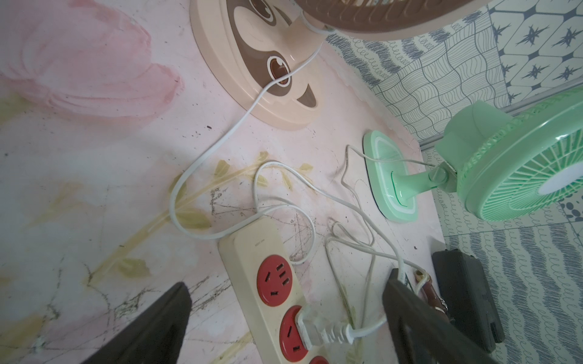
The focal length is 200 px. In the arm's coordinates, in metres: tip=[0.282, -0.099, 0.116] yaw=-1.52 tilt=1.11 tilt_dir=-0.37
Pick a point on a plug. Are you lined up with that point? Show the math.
Plug: pixel (318, 331)
Spot straight below the gripper: (207, 293)
Gap right in the image: about 0.072 m
Gap up in the image: about -0.025 m
Image right, in the arm's axes = (cos(yaw), sin(yaw)) = (cos(-1.52), sin(-1.52)) = (0.051, -0.999)
Image up, in the arm's axes = (-sin(yaw), cos(yaw)) = (0.999, 0.051)
Move = gap right * image right + gap up * image up = 0.072 * (0.051, -0.999) + (-0.025) * (0.999, 0.051) = (-0.021, -0.073) m
New position = tip + move = (0.282, -0.099) + (-0.021, -0.073) = (0.261, -0.172) m
Length of the move = sqrt((-0.021)^2 + (-0.073)^2) = 0.076 m
Lined up (within 0.02 m)? 0.076 >= 0.02, so no
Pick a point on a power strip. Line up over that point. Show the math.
Power strip: pixel (252, 251)
Spot straight below the gripper: (207, 293)
Gap right in the image: about 0.020 m
Gap up in the image: about 0.029 m
Image right, in the arm's axes = (cos(yaw), sin(yaw)) = (cos(-1.52), sin(-1.52)) = (0.051, -0.999)
Image up, in the arm's axes = (-sin(yaw), cos(yaw)) = (0.999, 0.051)
Move = gap right * image right + gap up * image up = 0.020 * (0.051, -0.999) + 0.029 * (0.999, 0.051) = (0.030, -0.019) m
New position = tip + move = (0.282, -0.099) + (0.030, -0.019) = (0.312, -0.118) m
Length of the move = sqrt(0.030^2 + (-0.019)^2) = 0.036 m
Already lined up (within 0.02 m)? 0.036 >= 0.02, so no
